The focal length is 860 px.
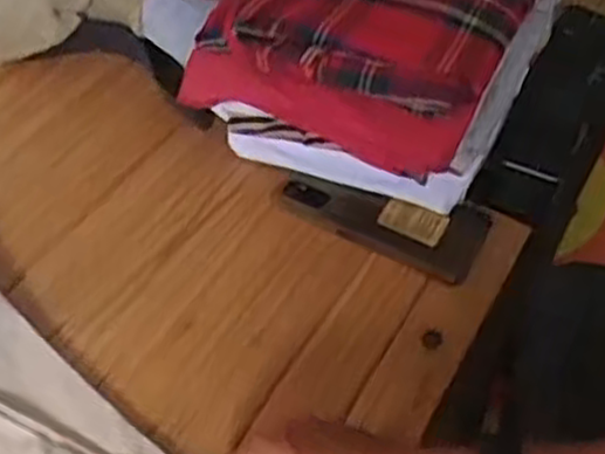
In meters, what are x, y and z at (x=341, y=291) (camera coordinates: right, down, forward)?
(0.029, 0.048, 0.642)

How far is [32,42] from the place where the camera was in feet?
2.425

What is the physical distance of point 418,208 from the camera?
2.184 feet

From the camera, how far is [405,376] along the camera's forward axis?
1.962ft

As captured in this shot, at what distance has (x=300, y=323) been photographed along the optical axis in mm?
624

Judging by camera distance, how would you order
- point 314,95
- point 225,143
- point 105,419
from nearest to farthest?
point 105,419 < point 314,95 < point 225,143

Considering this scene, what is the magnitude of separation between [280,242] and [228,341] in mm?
90

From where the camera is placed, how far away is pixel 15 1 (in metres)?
0.763

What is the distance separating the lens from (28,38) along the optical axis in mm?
742

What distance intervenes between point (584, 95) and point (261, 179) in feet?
1.057

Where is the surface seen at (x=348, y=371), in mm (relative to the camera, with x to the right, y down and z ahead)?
(32, 101, 603)

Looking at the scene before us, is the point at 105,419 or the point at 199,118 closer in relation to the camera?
the point at 105,419

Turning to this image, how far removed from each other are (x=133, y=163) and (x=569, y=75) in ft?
1.298

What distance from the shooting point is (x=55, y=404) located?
1.802 feet

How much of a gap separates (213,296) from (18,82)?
0.267 metres

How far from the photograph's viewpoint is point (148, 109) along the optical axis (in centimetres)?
72.5

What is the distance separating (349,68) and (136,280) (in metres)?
0.217

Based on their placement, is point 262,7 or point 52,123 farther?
point 52,123

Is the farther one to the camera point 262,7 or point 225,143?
point 225,143

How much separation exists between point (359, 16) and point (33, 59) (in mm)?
312

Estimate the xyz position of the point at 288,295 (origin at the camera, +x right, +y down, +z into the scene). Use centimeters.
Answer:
(-1.0, 5.0, 63.7)

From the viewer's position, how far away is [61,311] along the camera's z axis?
1.998 ft

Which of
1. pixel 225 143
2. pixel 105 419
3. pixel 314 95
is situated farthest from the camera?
pixel 225 143
